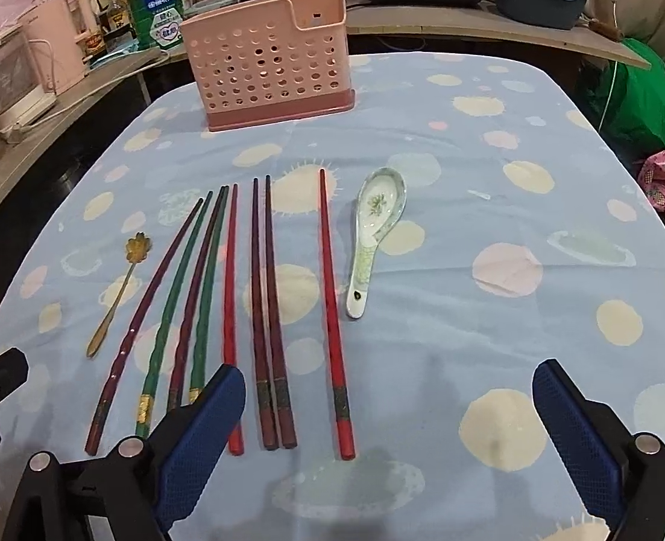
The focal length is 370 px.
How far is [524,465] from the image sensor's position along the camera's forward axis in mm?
153

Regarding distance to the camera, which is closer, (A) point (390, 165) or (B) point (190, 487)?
(B) point (190, 487)

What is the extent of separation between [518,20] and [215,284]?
0.806 meters

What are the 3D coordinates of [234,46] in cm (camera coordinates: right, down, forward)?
(-11.8, -24.4, 35.2)

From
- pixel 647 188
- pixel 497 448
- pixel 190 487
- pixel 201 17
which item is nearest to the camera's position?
pixel 190 487

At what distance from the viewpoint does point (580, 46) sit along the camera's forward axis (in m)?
0.510

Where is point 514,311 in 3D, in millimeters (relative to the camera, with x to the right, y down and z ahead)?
(112, 26, 210)

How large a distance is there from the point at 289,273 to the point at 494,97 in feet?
1.133

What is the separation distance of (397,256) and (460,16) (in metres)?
0.675

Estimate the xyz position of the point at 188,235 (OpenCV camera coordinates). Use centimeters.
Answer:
(-12.7, -3.0, 31.0)

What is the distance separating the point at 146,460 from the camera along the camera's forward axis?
2.71 inches

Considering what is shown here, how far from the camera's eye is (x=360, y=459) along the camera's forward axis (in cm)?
17.4

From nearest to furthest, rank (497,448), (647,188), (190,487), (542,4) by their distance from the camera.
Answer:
(190,487)
(497,448)
(542,4)
(647,188)

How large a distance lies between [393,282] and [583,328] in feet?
0.420

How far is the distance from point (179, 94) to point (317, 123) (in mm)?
358

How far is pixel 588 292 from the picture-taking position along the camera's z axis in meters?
0.207

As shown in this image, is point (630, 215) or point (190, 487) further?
point (630, 215)

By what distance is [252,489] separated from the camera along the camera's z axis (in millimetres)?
171

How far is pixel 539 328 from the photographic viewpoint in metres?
0.200

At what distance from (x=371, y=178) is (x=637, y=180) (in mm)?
817

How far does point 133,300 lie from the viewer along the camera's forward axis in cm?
27.1

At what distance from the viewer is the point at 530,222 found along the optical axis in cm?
25.5
